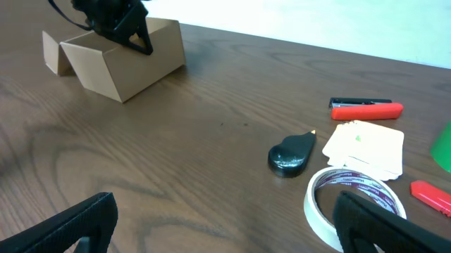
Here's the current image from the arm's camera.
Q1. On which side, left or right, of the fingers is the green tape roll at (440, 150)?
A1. Right, as far as I can tell.

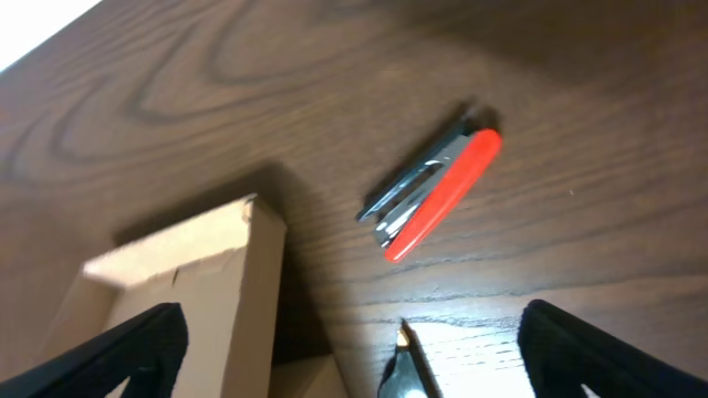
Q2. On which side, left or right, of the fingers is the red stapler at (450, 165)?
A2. Right, as far as I can tell.

